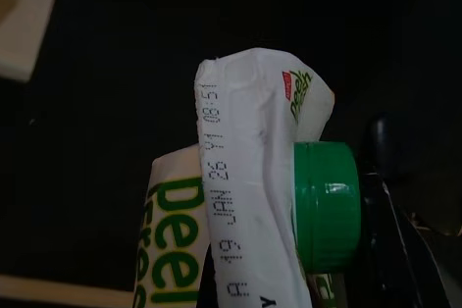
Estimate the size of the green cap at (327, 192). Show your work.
Actual size ≈ 2.5 cm
Endpoints: (327, 142), (327, 272)
Size in the image = 272 - 142 = 130 px
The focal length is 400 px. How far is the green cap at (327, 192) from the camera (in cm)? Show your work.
Depth = focal length · actual size / size in the image = 400 · 2.5 / 130 = 7.7 cm
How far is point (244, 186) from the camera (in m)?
0.069
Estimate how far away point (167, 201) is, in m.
0.120
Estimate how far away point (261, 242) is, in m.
0.065
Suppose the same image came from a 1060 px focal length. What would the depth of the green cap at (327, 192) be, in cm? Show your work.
Depth = focal length · actual size / size in the image = 1060 · 2.5 / 130 = 20.4 cm
